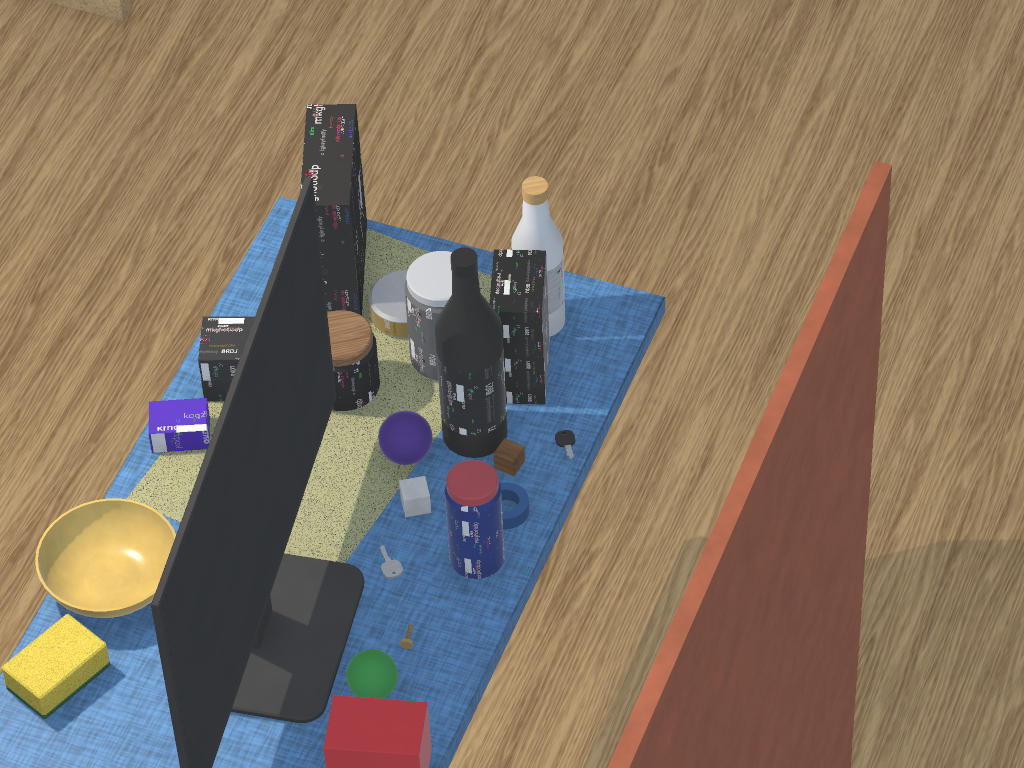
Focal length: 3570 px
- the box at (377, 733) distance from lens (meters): 3.77
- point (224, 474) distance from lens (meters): 3.64
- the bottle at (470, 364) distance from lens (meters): 4.01
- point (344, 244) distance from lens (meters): 4.17
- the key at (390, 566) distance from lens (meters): 4.03
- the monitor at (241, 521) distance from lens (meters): 3.74
